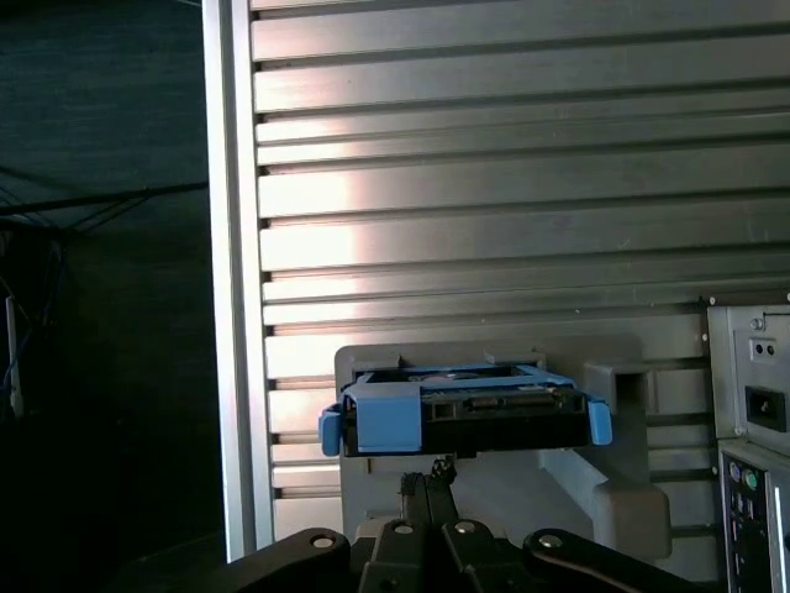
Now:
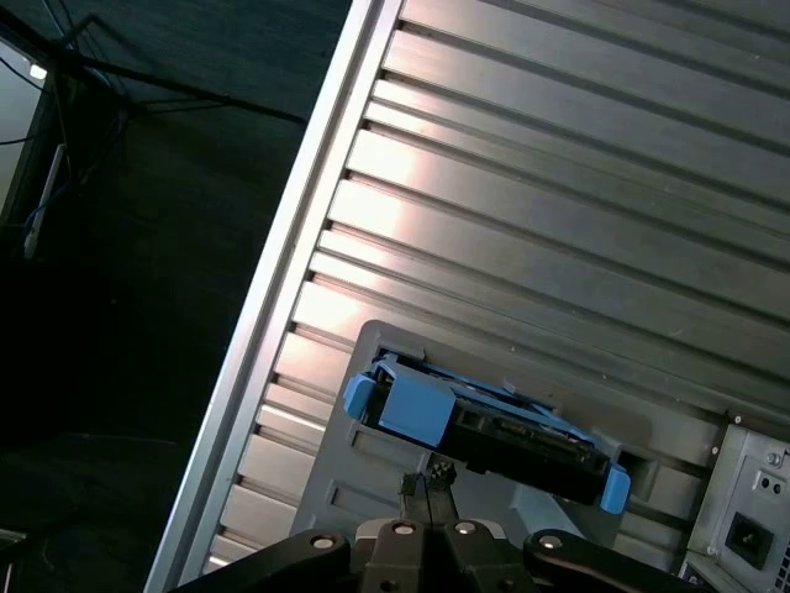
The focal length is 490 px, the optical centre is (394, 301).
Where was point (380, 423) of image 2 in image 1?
[360, 449]
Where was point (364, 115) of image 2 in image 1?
[258, 162]
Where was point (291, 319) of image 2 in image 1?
[267, 378]
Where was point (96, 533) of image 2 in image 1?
out of view
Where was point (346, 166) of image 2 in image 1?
[259, 216]
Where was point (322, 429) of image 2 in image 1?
[337, 468]
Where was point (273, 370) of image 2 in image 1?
[270, 432]
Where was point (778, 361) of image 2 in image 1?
[728, 231]
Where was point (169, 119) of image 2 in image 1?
[102, 231]
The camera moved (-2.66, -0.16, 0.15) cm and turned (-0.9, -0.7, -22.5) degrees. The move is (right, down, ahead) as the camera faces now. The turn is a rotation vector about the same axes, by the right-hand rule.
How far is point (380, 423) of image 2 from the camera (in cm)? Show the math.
In image 1: (360, 449)
Lens distortion: small
With the camera's turn undone = (360, 449) rotated by (0.9, 0.7, 22.5) degrees = (314, 418)
Disparity in x = 314 − 380 = -66 px
Pixels from centre = 314 − 394 = -80 px
Depth = (focal length × move right − pixels from centre × move ahead) ÷ disparity = (490 × (-2.66) − (-80) × 0.15) ÷ (-66) = (-1303.4 − (-12)) ÷ (-66) = -1291.4 ÷ (-66) = 19.6 cm
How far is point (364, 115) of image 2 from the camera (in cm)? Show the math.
In image 1: (258, 162)
Lens distortion: small
With the camera's turn undone = (258, 162) rotated by (0.9, 0.7, 22.5) degrees = (329, 114)
Disparity in x = 329 − 364 = -35 px
Pixels from centre = 329 − 394 = -65 px
Depth = (focal length × move right − pixels from centre × move ahead) ÷ disparity = (490 × (-2.66) − (-65) × 0.15) ÷ (-35) = (-1303.4 − (-9.75)) ÷ (-35) = -1293.65 ÷ (-35) = 37.0 cm
